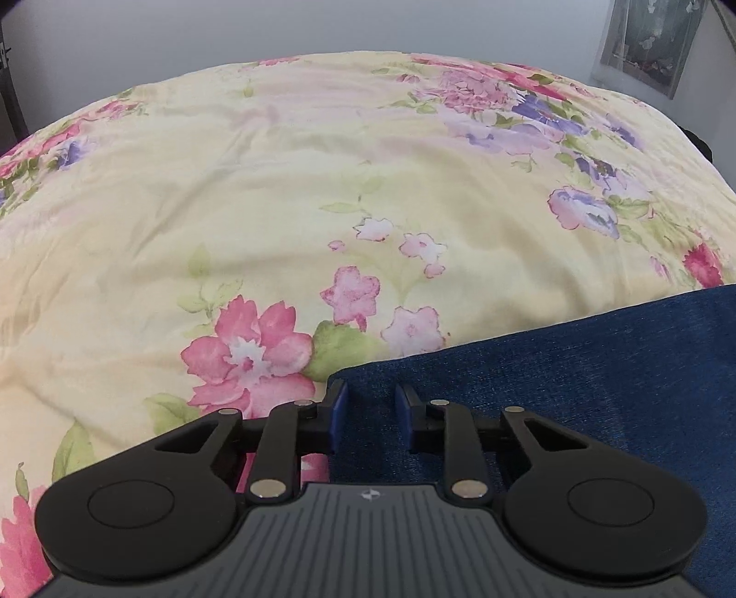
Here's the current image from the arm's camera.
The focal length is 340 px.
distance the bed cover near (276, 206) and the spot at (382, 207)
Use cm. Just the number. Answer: 7.2
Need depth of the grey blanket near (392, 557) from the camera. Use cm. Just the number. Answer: Not in view.
